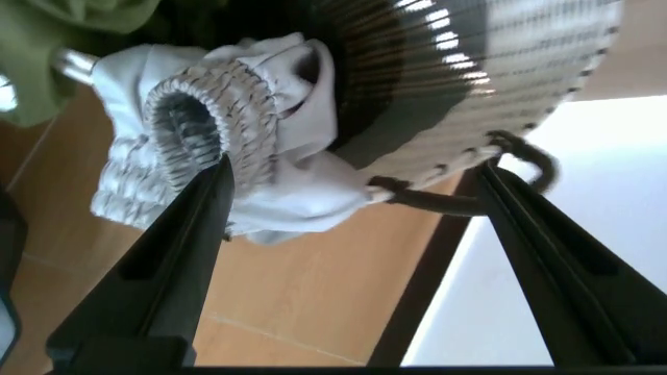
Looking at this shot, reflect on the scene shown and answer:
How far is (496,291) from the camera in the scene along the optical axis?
2.321 feet

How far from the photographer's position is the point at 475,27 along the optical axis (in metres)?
0.47

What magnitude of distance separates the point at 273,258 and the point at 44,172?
399mm

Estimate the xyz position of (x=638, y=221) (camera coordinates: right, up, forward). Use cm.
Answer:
(53.2, -5.5, 58.8)

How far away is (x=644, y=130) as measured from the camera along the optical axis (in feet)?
2.07

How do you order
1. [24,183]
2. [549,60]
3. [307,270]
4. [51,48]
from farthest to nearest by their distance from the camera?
1. [307,270]
2. [24,183]
3. [549,60]
4. [51,48]

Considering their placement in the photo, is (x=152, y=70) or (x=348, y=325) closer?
(x=152, y=70)

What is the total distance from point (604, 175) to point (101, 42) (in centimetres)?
81.1

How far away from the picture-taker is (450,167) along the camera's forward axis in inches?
10.50

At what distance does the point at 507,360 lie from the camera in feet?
2.06

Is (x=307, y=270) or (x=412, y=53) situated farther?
(x=307, y=270)

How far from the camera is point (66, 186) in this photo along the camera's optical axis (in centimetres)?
52.4

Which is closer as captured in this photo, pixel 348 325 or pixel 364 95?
pixel 364 95

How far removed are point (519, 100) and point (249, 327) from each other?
2.035 ft

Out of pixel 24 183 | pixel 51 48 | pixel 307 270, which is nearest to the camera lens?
pixel 51 48

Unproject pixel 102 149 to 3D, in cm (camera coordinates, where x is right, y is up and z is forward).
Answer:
(-36.4, 6.4, 53.5)

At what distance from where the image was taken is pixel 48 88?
0.575 feet

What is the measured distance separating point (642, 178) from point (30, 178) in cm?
101.8

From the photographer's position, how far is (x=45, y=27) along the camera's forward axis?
6.23 inches

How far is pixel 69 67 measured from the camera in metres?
0.17

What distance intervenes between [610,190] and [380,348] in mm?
592

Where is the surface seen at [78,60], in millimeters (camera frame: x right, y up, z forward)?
(-126, 64, 166)

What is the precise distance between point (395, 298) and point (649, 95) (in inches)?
26.06
